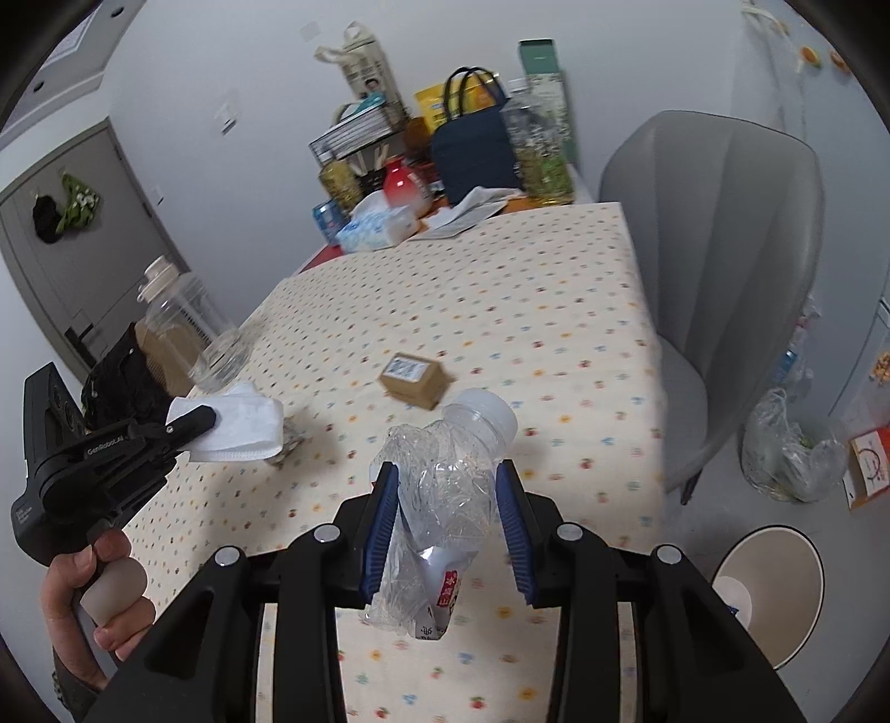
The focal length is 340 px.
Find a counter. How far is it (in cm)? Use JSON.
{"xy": [556, 311], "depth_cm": 30.4}
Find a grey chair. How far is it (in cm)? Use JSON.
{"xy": [717, 267], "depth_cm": 40.3}
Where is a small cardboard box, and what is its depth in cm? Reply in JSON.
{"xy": [414, 379], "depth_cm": 26.1}
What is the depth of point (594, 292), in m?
0.306
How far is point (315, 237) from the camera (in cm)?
113.2
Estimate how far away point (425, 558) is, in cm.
11.1
